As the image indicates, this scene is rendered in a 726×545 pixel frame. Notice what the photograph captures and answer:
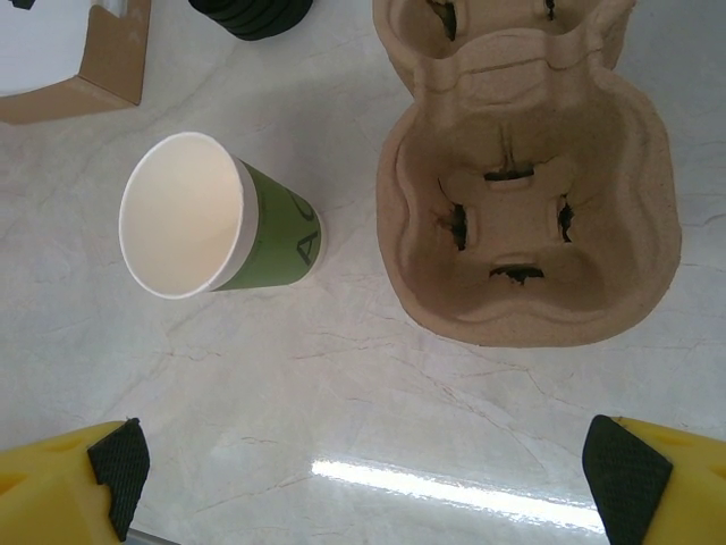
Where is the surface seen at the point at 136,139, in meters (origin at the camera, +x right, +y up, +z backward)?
(-0.204, 0.124, -0.408)

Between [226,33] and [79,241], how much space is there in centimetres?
24.2

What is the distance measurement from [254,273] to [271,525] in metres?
0.20

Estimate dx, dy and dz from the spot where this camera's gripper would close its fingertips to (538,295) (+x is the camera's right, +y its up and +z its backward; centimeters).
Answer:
(6.9, 2.7, -8.1)

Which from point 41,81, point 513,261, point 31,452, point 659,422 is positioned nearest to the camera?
point 31,452

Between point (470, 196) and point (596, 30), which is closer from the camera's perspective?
point (596, 30)

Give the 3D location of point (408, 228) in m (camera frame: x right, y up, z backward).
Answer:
(0.021, 0.019, -0.184)

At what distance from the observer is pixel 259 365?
0.34m

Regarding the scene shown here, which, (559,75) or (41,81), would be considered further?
(41,81)

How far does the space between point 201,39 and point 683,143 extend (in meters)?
0.37

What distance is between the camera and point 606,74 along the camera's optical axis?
16.1cm

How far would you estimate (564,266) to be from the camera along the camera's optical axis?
0.649 feet

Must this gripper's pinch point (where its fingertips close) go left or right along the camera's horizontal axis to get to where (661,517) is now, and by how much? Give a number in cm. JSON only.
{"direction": "right", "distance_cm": 4.7}

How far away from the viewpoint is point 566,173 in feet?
0.66

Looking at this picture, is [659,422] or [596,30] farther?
[659,422]

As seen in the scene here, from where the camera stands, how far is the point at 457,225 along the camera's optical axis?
0.21m

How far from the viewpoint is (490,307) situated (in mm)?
170

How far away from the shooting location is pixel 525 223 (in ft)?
0.67

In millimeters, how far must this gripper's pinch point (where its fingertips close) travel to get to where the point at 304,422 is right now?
237

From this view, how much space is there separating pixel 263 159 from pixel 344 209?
0.08 m

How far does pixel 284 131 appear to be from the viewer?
1.114 feet

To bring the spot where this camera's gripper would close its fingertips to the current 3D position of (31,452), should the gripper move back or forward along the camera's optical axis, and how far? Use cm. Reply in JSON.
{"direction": "back", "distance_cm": 1.8}

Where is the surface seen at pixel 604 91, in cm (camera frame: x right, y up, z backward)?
(9.0, 6.7, -16.1)

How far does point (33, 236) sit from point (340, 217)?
14.27 inches

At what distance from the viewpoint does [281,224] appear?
249 mm

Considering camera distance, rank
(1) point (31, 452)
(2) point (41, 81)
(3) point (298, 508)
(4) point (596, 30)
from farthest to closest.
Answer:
(2) point (41, 81) > (3) point (298, 508) > (4) point (596, 30) > (1) point (31, 452)

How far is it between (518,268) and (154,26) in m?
0.40
